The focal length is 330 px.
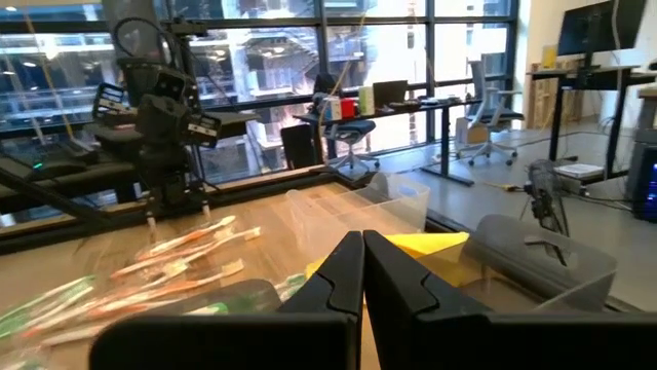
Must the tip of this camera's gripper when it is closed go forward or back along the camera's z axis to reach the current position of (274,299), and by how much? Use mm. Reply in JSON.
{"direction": "forward", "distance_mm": 174}

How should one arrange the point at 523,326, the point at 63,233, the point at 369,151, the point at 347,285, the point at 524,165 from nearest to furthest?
1. the point at 523,326
2. the point at 347,285
3. the point at 63,233
4. the point at 524,165
5. the point at 369,151

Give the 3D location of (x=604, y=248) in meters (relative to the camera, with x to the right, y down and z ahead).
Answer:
(1.672, 0.388, 2.035)

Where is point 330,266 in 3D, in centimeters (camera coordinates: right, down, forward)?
(-0.1, 1.9, 7.7)

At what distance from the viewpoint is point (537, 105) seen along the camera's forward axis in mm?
4914

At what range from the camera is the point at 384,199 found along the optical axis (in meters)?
0.619

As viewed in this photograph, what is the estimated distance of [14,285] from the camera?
0.482 metres

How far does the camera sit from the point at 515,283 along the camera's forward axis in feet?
1.270

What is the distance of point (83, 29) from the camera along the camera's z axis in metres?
2.873

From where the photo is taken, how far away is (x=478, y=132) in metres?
3.778

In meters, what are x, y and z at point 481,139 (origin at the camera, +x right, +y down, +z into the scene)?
(1.710, -0.538, 3.837)

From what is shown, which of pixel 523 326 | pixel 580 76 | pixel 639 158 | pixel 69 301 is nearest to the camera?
pixel 523 326

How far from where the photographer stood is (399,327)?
6.6 cm

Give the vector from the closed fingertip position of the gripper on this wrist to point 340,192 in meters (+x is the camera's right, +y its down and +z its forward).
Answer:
(0.003, -0.003, 0.650)

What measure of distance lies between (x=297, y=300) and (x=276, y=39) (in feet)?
12.906

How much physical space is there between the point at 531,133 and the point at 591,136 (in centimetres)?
79.1

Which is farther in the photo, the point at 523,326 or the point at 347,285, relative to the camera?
the point at 347,285

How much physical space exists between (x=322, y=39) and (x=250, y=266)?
3723mm

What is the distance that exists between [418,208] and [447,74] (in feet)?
15.297

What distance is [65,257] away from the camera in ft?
1.826

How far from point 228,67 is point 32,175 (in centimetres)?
294.9

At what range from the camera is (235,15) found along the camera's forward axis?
337.3 cm

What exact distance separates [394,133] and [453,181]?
4.104ft

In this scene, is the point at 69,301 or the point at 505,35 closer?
the point at 69,301

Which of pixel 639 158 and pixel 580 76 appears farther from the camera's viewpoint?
pixel 580 76

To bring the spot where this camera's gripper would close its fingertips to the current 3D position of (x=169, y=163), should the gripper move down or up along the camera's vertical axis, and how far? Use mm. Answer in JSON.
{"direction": "up", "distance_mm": 62}

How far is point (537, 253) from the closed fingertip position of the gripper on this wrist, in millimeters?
329
